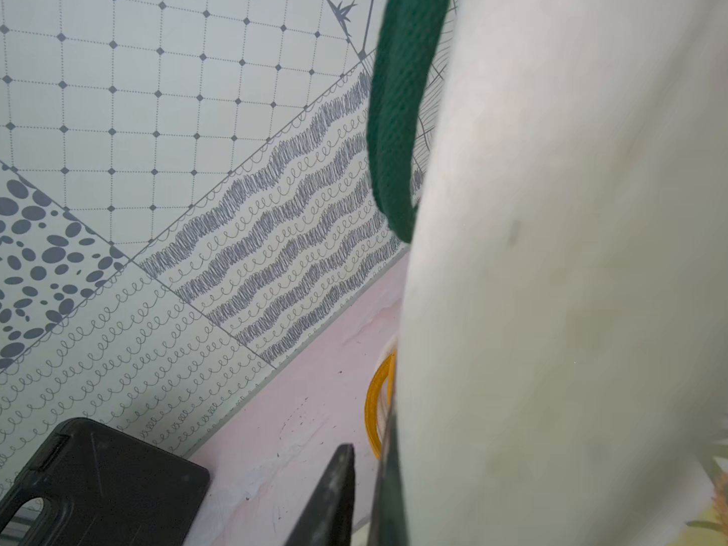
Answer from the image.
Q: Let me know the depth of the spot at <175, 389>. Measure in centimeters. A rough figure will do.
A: 58 cm.
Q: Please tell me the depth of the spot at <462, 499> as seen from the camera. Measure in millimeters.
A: 70 mm.
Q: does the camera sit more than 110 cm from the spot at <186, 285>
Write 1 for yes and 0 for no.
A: 0
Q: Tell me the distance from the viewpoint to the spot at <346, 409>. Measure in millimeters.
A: 448 mm.
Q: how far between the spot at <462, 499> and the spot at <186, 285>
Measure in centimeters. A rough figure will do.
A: 53 cm.
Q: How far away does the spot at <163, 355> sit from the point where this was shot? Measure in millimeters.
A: 552 mm.
